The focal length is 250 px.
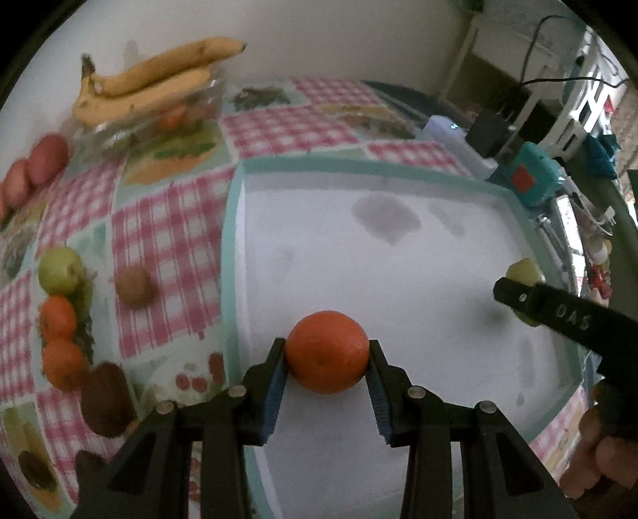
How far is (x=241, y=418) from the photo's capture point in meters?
0.07

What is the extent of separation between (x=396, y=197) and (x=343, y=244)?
0.08 metres

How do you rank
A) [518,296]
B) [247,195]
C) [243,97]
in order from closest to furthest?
[518,296], [247,195], [243,97]

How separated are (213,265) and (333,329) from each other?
0.305 ft

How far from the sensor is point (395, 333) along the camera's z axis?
14.6 cm

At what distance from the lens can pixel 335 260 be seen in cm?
16.1

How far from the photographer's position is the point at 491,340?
0.510 ft

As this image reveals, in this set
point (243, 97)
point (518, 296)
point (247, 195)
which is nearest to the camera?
point (518, 296)

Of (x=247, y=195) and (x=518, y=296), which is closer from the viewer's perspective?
(x=518, y=296)

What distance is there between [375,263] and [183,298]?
0.422 ft

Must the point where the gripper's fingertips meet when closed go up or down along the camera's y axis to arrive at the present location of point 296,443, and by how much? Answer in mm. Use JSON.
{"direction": "down", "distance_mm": 52}

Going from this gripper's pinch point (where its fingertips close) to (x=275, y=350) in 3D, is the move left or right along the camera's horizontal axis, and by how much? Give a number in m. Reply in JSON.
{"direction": "left", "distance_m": 0.021}

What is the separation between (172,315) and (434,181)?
0.23 metres

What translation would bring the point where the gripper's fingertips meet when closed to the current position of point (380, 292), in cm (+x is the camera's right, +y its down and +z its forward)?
(3.7, -2.7, 2.6)

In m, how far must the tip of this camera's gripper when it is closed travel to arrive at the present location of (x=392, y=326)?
0.05

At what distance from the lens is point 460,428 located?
0.06 meters

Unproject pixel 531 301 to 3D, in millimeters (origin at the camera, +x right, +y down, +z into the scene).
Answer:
(138, 14, 118)

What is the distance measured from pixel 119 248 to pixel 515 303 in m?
0.29

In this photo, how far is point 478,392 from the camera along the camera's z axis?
13.6 cm

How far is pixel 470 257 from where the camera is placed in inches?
7.39

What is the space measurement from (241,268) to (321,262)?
0.05m

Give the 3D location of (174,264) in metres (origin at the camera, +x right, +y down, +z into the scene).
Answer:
(-0.100, -0.010, 0.143)

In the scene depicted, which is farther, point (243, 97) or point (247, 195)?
point (243, 97)

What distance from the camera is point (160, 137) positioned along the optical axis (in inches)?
7.77

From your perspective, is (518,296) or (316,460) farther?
(518,296)

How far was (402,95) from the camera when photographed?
36.1cm

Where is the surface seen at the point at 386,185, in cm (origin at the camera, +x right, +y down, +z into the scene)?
(5.3, -7.9, 19.0)
